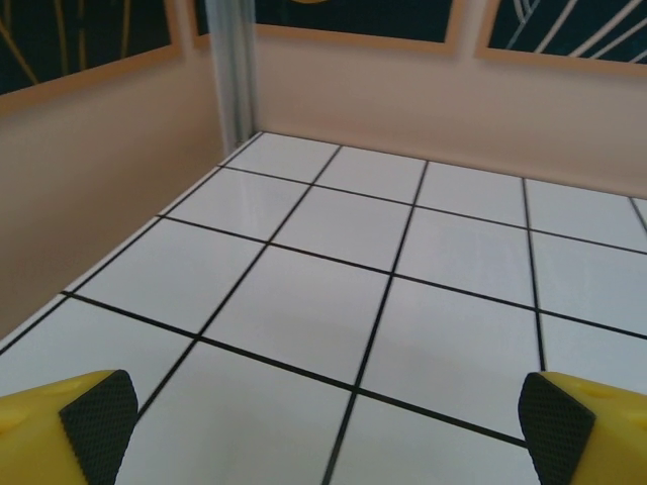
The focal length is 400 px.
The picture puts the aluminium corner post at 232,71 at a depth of 46.6 centimetres.
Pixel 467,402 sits 21.5 centimetres from the camera.
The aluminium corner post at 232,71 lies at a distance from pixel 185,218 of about 21.7 centimetres.
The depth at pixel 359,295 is 27.7 centimetres.
